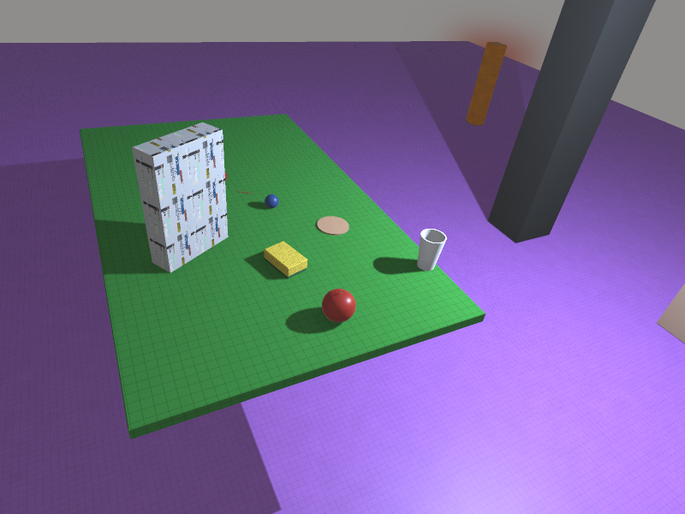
[request] dist the box seen at (182, 194) to the cup seen at (430, 248)? Reply in plain English.
[reply] Best guess: 60.1 cm.
[request] need distance the coaster seen at (332, 225) to the surface at (353, 302)
Reply in plain English.
[reply] Close to 37.9 cm.
[request] From the surface at (172, 245), how far is the sponge seen at (285, 259)? Reply in plain English.
[reply] The distance is about 26.2 cm.
[request] What depth would a depth sensor at the camera report for the sponge seen at (285, 259)? Reply in plain English.
[reply] It's roughly 113.2 cm from the lens.
[request] Tell me the distance between the camera and the coaster seen at (332, 225). Reply in plain English.
[reply] Around 132.8 cm.
[request] whether the box seen at (182, 194) is farther from the viewer than the surface at (0, 212)
[reply] No
[request] does the cup seen at (430, 248) sit further than 200 cm away from the lens
[reply] No
[request] Between the surface at (47, 444) and the surface at (353, 302), what's closest to the camera? Reply in plain English.
[reply] The surface at (353, 302) is nearer.
